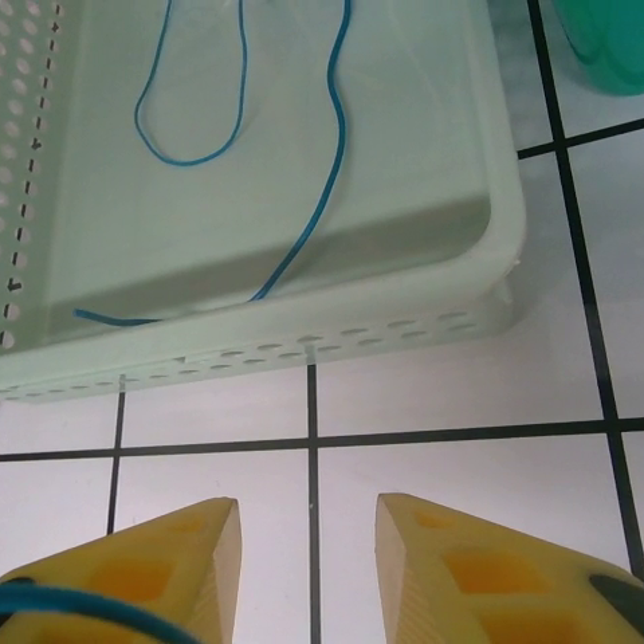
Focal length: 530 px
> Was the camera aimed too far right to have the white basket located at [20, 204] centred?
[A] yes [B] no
A
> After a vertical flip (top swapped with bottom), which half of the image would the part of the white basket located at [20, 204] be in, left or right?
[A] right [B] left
B
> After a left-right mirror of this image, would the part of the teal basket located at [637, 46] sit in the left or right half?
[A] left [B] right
A
